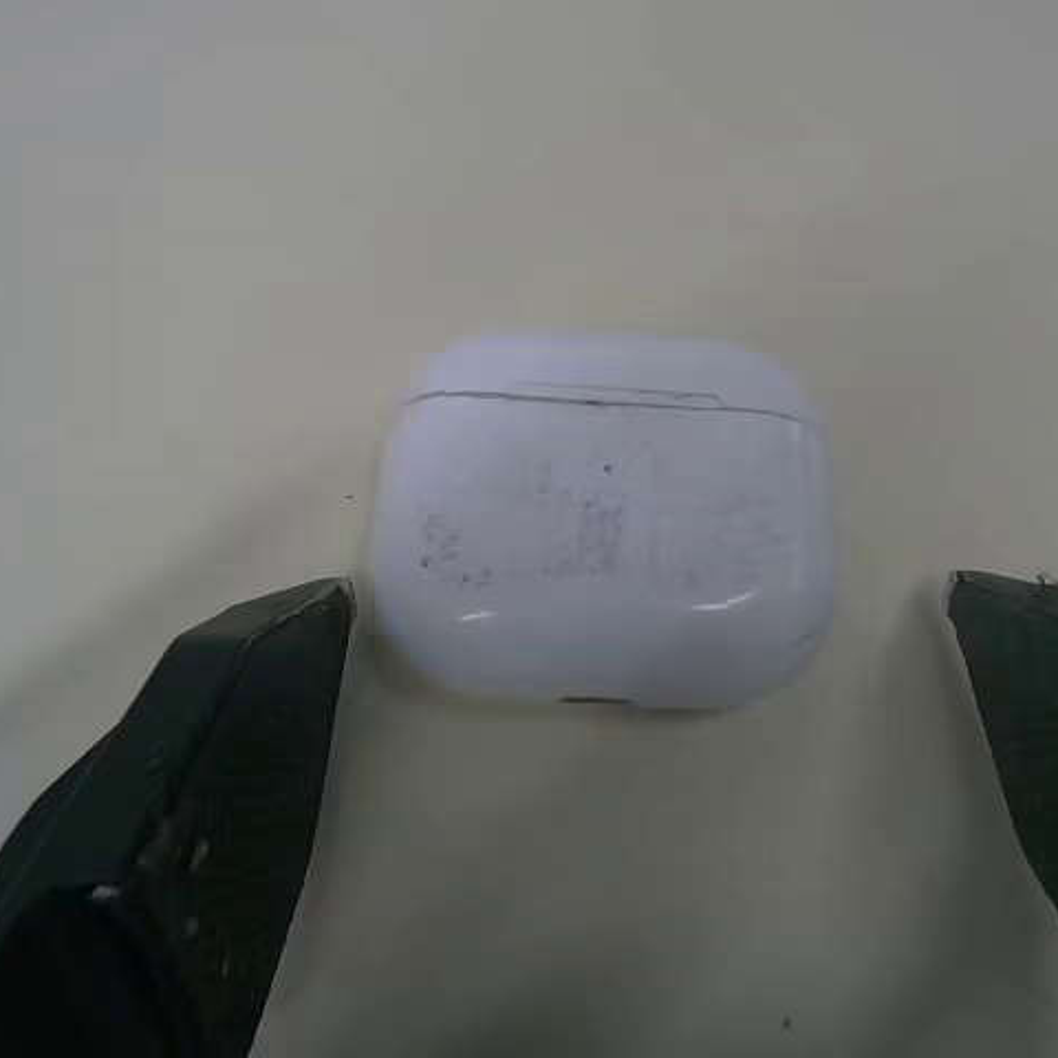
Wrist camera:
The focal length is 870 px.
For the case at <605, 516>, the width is 4.9 centimeters.
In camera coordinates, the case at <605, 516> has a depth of 8.9 centimeters.
